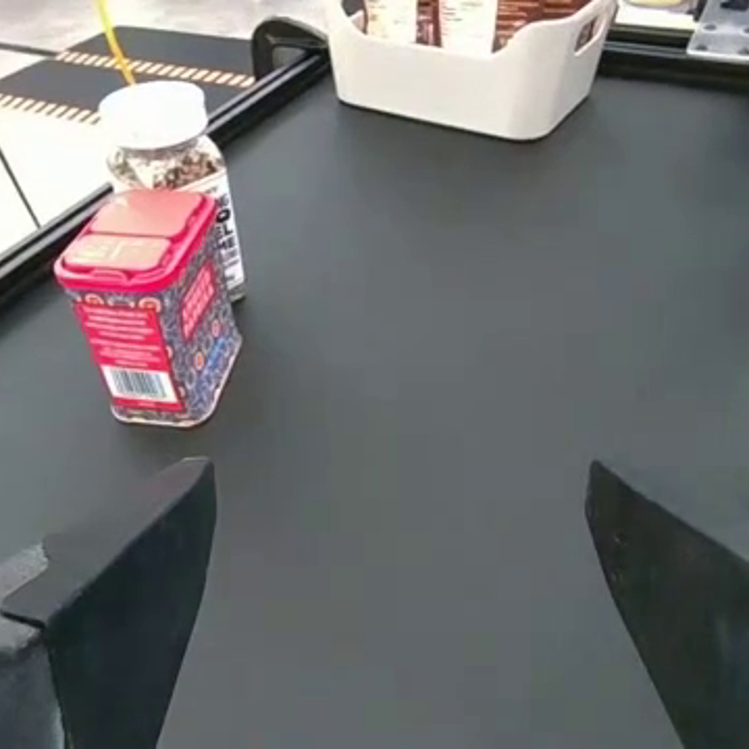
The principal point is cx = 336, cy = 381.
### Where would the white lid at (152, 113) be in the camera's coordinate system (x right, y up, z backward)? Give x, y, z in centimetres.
(-8.0, 11.8, -29.4)

